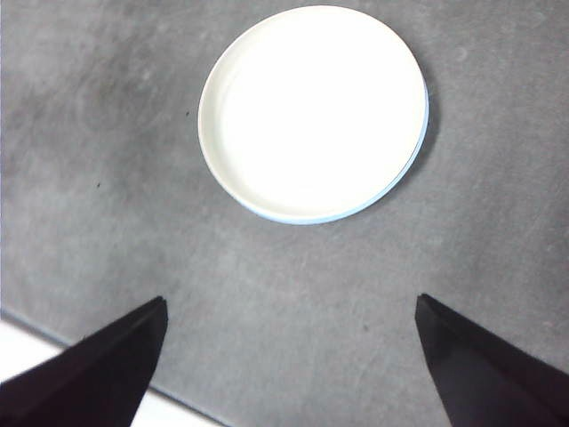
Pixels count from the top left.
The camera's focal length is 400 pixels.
> Can you tell how much farther the camera is from point x=164, y=28 than from the white plate at pixel x=311, y=111? Measure in cm.
8 centimeters
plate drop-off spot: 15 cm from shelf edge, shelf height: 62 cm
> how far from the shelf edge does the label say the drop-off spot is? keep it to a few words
15 cm
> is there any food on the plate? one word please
no
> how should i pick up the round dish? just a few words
grip it by the rim
> Point x=300, y=365 — depth? Measure in cm.
32 centimeters
> does point x=172, y=150 exceed 29 centimeters in distance from the camera
Return a boolean.
True
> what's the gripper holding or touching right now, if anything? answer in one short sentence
the gripper isn't holding anything.
